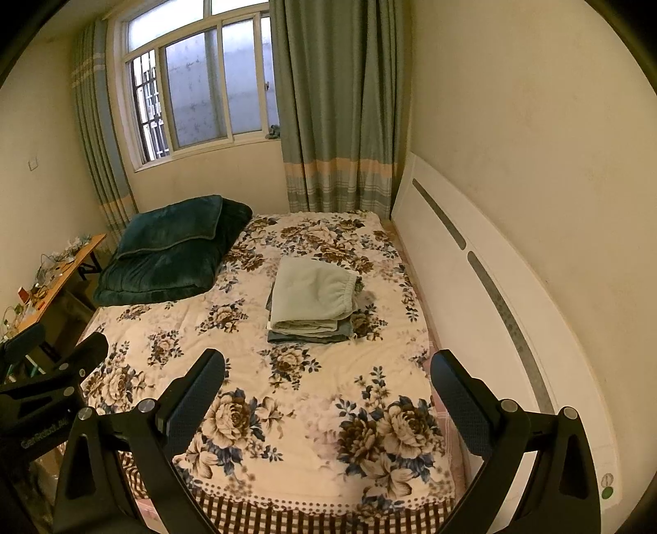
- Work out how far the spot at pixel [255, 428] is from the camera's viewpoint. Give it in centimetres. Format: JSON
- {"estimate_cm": 73.2}
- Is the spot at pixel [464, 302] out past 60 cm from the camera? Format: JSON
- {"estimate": true}
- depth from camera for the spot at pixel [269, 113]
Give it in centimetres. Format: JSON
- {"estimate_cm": 155.7}
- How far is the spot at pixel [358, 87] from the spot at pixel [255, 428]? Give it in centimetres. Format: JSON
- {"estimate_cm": 183.1}
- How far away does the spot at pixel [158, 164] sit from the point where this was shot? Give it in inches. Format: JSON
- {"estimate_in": 63.5}
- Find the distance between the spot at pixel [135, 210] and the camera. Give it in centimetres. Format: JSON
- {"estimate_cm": 176.2}
